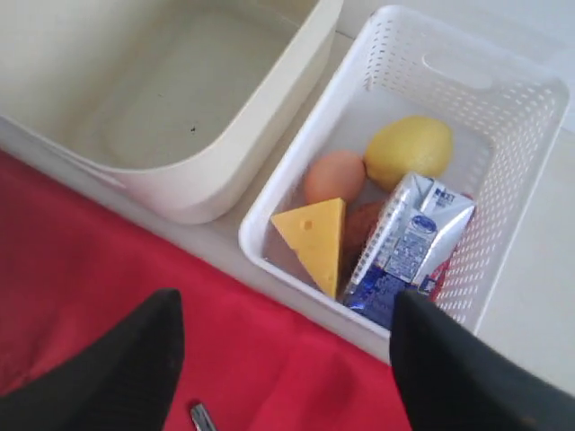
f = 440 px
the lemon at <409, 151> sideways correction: Right: 88 mm.
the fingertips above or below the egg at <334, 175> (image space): Below.
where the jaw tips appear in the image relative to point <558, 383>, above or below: Above.
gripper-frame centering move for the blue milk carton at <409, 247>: Right: 77 mm, down: 52 mm.
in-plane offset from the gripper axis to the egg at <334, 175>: Right: 37 mm, down: 26 mm.
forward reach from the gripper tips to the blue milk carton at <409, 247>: 146 mm.
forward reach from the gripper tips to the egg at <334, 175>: 212 mm.
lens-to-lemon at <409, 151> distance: 315 mm.
